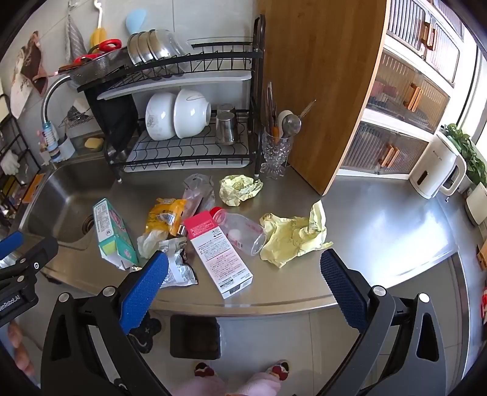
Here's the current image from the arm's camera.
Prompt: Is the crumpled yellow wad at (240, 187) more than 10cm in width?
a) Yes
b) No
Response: b)

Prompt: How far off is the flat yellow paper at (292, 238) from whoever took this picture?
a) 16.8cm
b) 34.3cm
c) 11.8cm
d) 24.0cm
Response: b)

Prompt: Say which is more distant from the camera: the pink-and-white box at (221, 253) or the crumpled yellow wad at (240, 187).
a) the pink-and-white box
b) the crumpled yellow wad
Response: b)

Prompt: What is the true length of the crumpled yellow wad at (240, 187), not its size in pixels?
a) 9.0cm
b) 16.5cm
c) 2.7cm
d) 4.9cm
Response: a)

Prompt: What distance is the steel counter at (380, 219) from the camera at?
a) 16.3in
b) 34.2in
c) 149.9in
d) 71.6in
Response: a)

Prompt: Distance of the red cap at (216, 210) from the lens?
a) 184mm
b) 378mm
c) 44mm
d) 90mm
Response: b)

